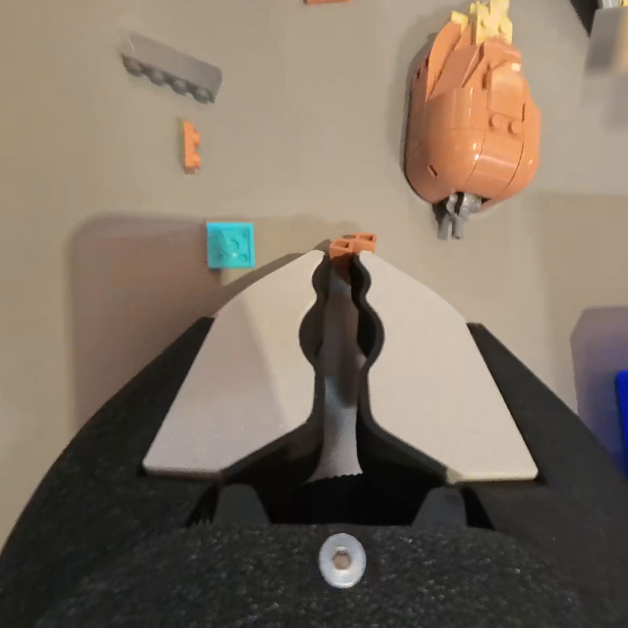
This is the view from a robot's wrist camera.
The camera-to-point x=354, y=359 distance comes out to 6.1 in.
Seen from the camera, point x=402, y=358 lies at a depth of 3.4 in.
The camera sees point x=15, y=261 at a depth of 5.3 in.
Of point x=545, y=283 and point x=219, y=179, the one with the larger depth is point x=545, y=283.
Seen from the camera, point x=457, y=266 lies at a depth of 6.5 in.
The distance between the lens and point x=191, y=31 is 5.8 in.
